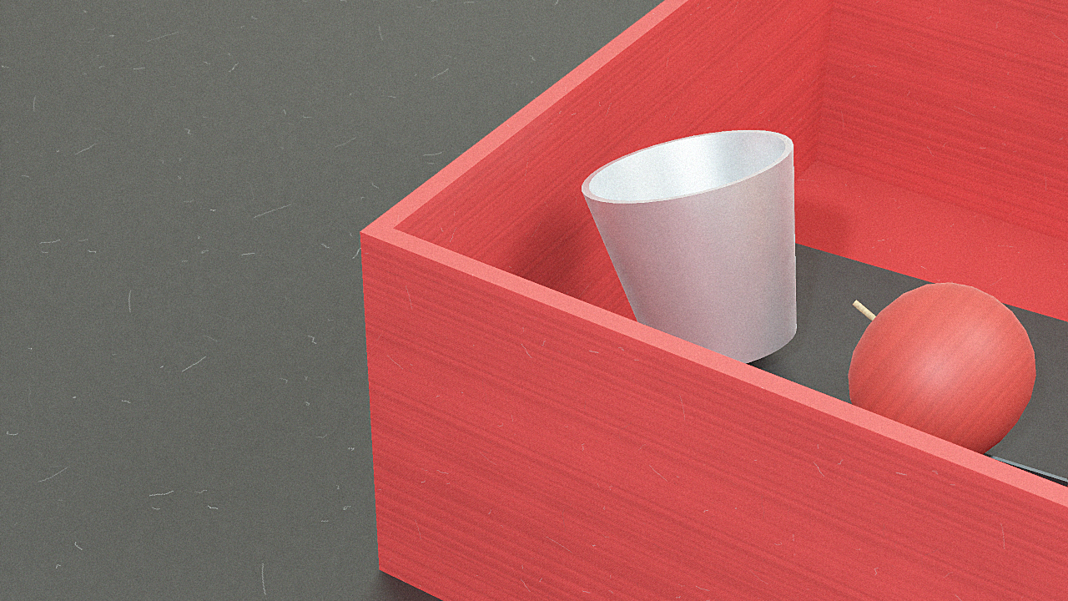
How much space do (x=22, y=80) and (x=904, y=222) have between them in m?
0.523

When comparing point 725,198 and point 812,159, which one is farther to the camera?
point 812,159

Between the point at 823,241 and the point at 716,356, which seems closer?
the point at 716,356

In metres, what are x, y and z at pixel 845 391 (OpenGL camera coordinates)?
(0.126, -0.037, -0.770)

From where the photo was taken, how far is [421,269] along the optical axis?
2.249ft

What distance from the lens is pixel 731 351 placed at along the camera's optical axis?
74.5 cm

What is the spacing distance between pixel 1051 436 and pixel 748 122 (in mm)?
262

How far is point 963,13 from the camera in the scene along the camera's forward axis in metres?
0.958

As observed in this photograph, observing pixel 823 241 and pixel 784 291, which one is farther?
pixel 823 241

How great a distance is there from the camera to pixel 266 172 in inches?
41.18

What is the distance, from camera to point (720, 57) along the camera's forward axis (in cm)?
89.7

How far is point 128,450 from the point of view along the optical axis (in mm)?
855

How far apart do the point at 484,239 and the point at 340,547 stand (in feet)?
0.495

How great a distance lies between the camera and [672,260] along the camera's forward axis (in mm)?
728

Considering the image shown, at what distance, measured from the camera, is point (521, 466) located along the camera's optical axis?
709 millimetres

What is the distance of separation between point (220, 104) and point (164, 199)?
4.04 inches

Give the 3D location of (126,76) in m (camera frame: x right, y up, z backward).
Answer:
(-0.243, 0.134, -1.132)

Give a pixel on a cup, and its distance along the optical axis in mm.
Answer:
(706, 239), 721 mm
